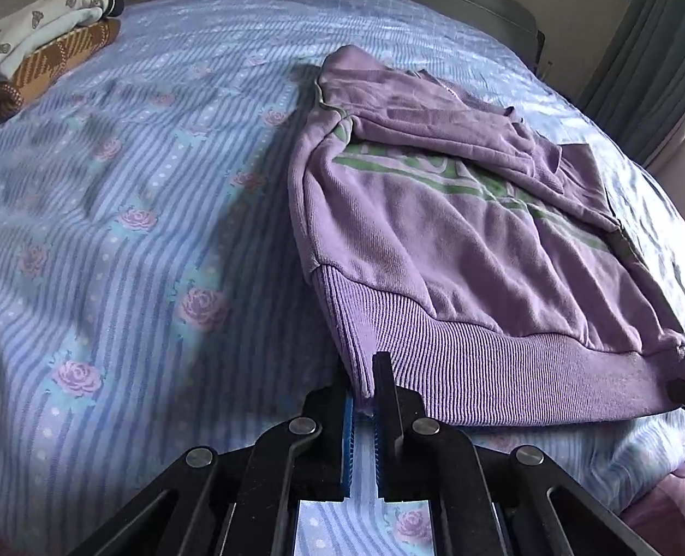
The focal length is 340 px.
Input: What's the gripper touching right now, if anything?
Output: The garment's ribbed hem, at its left corner
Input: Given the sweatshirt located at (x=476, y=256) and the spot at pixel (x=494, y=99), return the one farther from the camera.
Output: It would be the spot at pixel (x=494, y=99).
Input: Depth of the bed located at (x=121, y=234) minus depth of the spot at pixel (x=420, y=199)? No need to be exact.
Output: Roughly -7 cm.
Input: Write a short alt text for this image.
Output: A robot gripper reaches toward a partly folded purple sweatshirt lying on a bed.
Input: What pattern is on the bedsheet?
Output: It has blue stripes with scattered pink roses.
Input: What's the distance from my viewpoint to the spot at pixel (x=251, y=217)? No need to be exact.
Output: It's 17 cm away.
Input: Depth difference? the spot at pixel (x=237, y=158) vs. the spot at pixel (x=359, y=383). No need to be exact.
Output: Looks like 8 cm.
